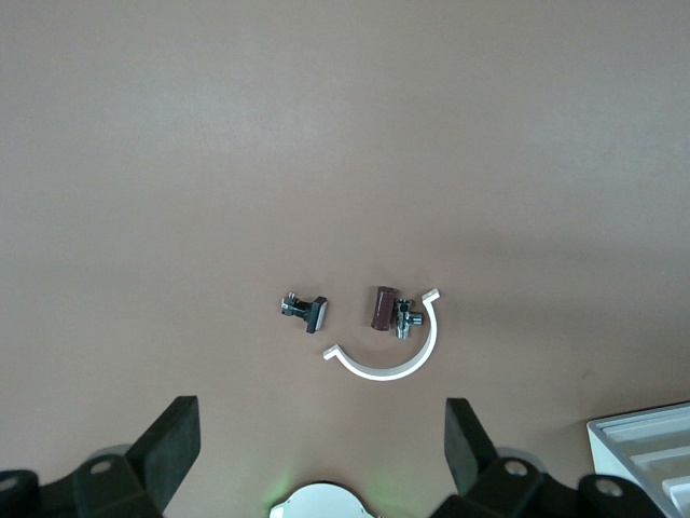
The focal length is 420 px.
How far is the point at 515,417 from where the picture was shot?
0.67 meters

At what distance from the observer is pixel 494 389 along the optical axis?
0.66m

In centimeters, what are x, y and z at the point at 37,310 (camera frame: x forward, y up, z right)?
(66.9, -7.5, -50.3)

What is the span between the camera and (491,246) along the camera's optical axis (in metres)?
0.61

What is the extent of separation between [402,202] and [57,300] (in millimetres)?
567

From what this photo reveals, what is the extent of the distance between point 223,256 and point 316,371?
0.760 ft

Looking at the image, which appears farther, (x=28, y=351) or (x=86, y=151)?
(x=28, y=351)

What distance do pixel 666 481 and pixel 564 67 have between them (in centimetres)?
55.1

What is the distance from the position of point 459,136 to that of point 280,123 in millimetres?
250

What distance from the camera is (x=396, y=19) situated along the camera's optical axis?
548 mm

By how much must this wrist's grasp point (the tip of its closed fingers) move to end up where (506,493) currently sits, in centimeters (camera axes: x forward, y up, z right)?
(-6.9, 0.9, 4.7)

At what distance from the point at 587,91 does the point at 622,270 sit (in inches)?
10.18

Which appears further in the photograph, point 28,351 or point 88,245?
point 28,351

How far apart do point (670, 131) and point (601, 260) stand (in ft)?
0.63

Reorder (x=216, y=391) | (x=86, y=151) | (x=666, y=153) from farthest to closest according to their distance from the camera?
(x=216, y=391) > (x=86, y=151) > (x=666, y=153)

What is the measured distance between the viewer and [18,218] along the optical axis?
2.087ft

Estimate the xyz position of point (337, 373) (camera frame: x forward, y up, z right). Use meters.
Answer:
(0.665, -0.175, -0.017)

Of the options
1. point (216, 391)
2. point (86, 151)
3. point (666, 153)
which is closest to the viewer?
point (666, 153)

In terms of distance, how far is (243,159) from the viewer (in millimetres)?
599

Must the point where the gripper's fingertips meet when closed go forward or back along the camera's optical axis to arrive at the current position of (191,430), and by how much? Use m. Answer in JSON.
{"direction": "back", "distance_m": 0.019}

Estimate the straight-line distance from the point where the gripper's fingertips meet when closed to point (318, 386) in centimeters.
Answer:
52.7

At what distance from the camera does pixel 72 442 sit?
0.72m

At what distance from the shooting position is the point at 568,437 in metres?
0.67

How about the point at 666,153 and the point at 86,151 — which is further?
the point at 86,151

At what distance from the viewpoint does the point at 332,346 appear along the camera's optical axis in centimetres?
65.3

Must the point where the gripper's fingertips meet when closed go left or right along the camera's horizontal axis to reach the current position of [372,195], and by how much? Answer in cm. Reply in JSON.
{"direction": "right", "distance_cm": 4.5}

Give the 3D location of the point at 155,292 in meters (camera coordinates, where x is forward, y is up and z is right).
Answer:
(0.651, -0.046, -0.301)
